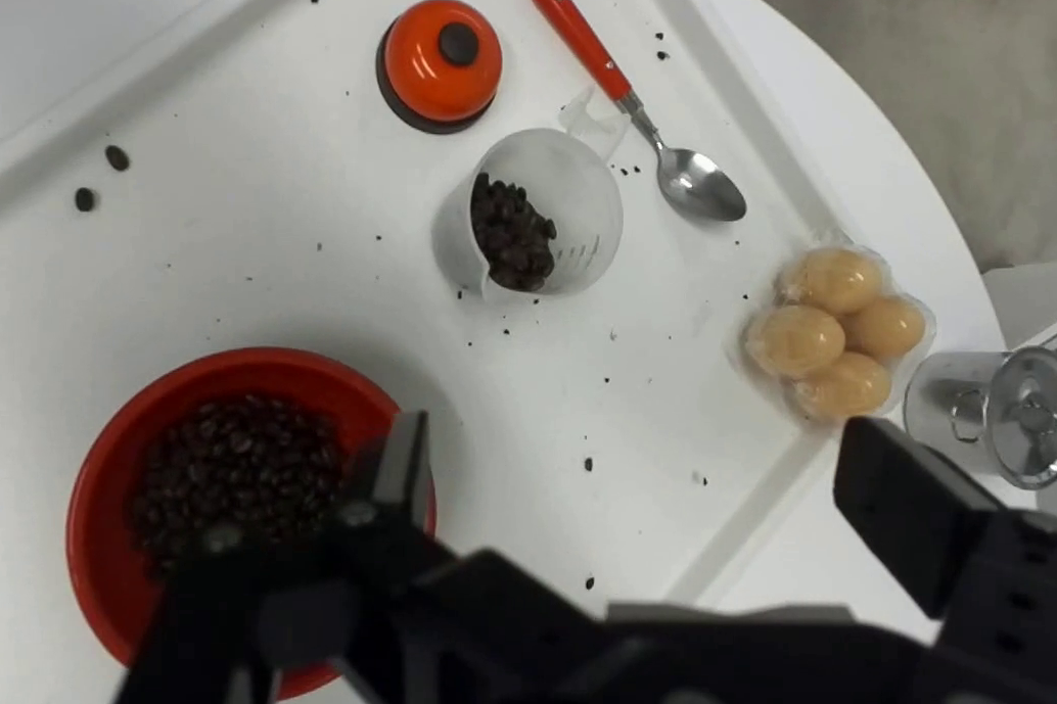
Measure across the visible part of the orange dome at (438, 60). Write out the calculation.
Actual span: about 6.3 cm
Edges: (384, 60), (502, 60)
Span in pixels = 502 - 384 = 118 px
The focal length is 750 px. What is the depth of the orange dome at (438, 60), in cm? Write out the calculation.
Distance from the camera = focal length * actual span / span in pixels = 750 * 6.3 / 118 = 40.0 cm
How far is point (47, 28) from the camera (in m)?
0.361
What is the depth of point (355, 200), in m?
0.409
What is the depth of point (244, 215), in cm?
38.9
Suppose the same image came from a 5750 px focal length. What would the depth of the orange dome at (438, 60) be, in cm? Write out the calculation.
Distance from the camera = focal length * actual span / span in pixels = 5750 * 6.3 / 118 = 307.0 cm
